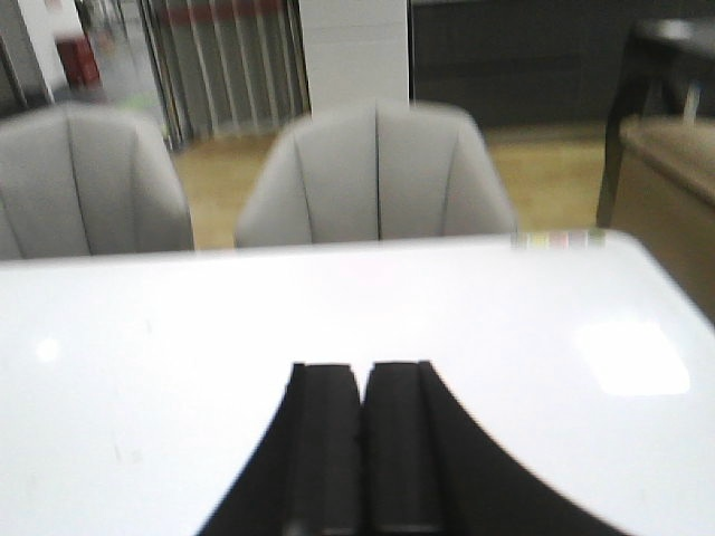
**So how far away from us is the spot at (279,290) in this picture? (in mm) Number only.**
749

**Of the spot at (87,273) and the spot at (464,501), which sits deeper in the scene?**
spot at (87,273)

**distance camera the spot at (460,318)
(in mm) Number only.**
670

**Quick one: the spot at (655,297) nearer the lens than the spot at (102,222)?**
yes

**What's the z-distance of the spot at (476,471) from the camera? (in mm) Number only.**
81

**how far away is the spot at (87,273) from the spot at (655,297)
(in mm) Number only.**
783

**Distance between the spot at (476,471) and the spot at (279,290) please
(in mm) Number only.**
678

